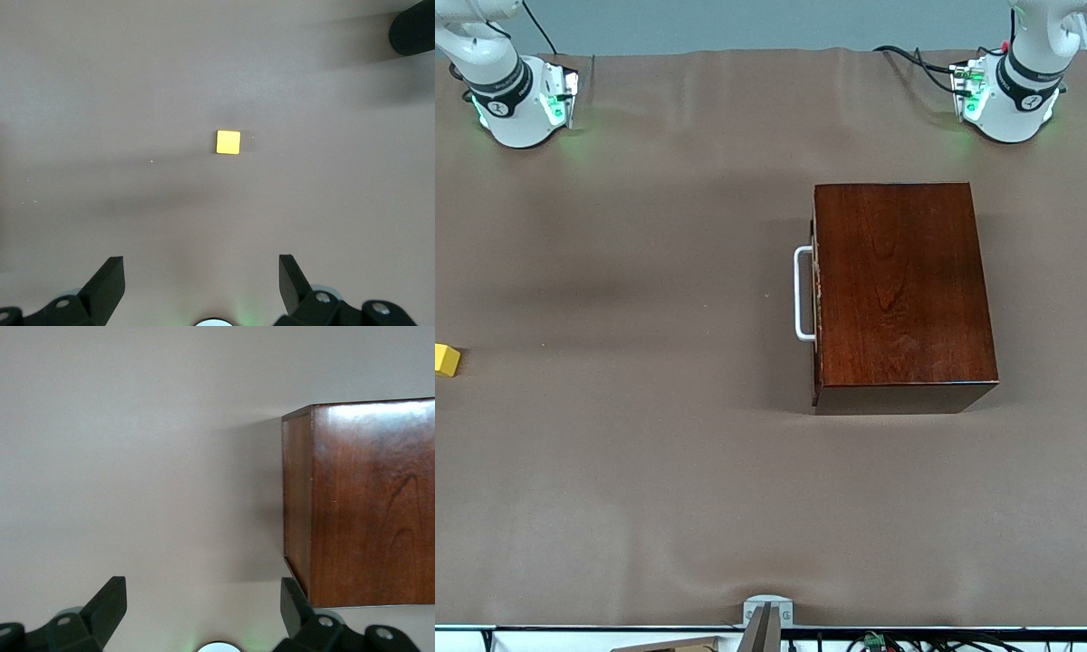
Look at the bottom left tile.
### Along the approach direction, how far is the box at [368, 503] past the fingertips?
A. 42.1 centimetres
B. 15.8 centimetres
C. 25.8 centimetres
C

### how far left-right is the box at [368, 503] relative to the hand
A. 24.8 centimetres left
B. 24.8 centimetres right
B

